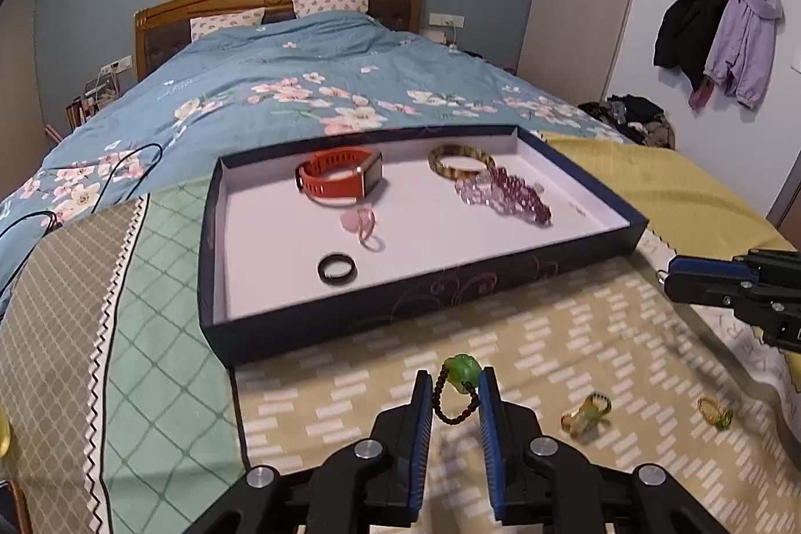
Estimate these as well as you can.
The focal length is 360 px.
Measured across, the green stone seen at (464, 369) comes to 1.3 cm.
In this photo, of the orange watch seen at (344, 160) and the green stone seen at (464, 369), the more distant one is the orange watch.
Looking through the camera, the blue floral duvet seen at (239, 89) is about 58.0 cm away.
